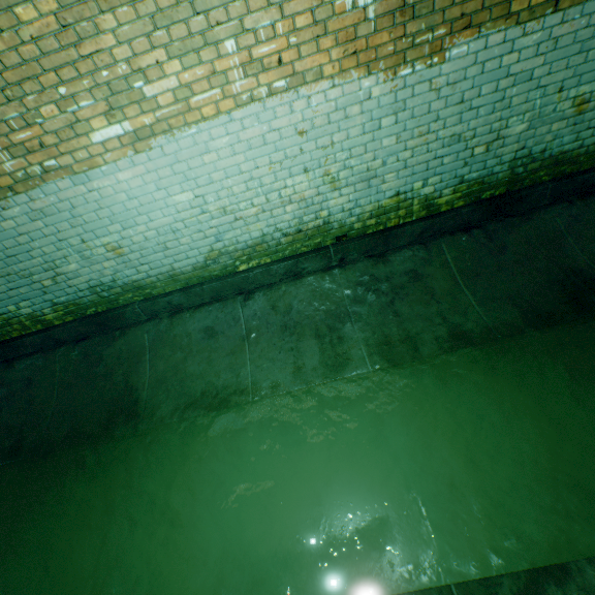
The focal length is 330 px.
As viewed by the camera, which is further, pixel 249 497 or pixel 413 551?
pixel 249 497

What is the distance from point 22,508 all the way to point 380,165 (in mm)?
5068

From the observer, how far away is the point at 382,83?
9.87 feet

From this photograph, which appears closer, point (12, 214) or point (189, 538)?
point (189, 538)

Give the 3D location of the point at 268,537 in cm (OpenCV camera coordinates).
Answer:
(-24, 190, 254)

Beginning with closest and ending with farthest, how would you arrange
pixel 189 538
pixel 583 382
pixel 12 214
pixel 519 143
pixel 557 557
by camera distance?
pixel 557 557 → pixel 189 538 → pixel 583 382 → pixel 12 214 → pixel 519 143

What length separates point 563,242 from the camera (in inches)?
148

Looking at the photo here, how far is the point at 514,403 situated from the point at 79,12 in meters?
4.51

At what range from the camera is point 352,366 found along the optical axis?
11.1 ft

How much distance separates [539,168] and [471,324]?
196 cm

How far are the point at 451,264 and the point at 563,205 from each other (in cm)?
142

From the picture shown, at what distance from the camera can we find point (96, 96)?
2713 mm

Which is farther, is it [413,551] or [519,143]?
[519,143]

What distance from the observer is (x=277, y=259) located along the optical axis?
160 inches

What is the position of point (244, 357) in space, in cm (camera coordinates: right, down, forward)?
(-62, 70, 374)

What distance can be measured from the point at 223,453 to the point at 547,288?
3671mm

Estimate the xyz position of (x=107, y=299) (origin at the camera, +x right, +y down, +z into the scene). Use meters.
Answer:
(-2.38, 0.02, 4.06)

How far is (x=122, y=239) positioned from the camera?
3.58 m

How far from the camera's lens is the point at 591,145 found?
3703 millimetres

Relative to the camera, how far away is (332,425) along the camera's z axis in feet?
10.2

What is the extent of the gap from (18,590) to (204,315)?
2.93 m

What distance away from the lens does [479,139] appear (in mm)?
3479

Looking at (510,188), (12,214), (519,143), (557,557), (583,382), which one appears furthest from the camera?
(510,188)
